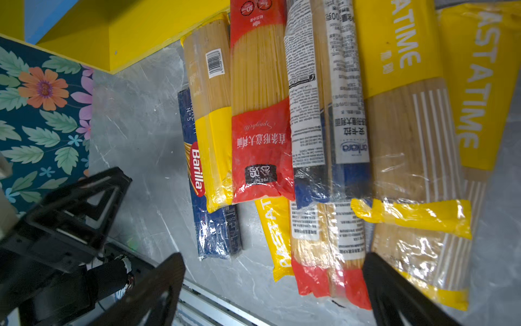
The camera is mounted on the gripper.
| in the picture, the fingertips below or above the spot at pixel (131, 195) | below |
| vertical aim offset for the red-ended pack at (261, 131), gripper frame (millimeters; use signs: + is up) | 14 |
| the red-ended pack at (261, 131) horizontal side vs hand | left |
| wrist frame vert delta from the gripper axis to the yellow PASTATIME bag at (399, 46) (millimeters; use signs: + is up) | 97 |
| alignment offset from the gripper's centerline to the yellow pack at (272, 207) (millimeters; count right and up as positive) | [2, -80] |
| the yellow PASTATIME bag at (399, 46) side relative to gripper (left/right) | right |
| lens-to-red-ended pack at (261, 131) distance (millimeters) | 219 |
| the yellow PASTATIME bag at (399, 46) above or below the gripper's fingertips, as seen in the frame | above |
